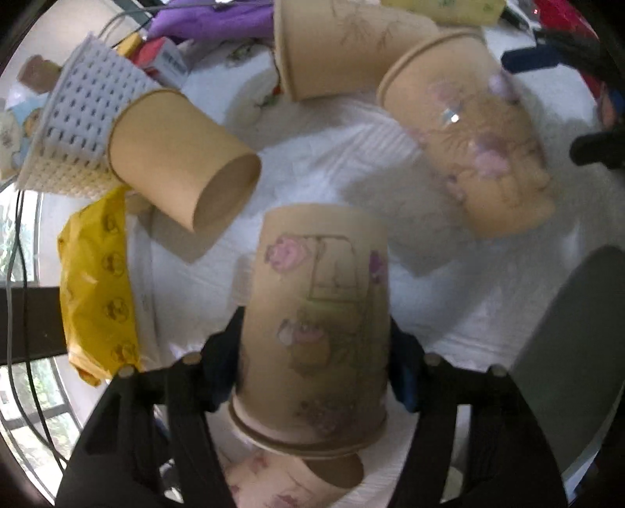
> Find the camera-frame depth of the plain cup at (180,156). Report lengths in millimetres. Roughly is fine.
84
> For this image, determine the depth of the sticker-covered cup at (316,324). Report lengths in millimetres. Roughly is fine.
75
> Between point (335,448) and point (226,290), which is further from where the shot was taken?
point (226,290)
